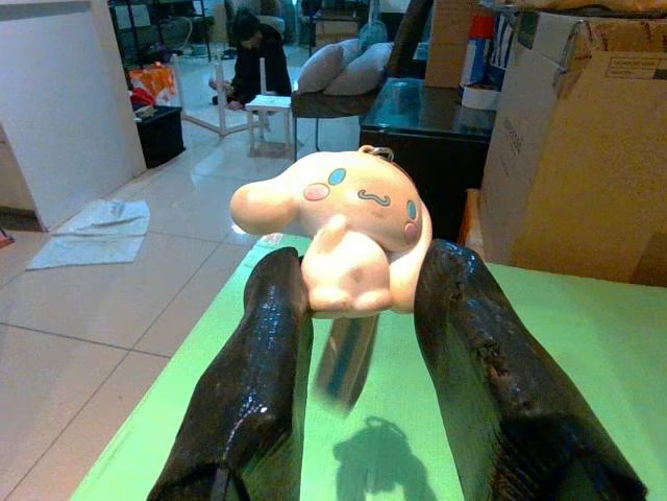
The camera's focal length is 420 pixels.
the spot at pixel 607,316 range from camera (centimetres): 40.0
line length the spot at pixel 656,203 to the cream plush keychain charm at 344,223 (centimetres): 46.6
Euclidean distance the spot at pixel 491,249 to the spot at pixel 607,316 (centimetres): 23.2
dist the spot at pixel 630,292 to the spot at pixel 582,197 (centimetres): 10.9
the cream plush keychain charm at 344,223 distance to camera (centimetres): 9.8
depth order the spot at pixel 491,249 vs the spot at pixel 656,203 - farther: spot at pixel 491,249
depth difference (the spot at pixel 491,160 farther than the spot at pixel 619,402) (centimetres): 41.5
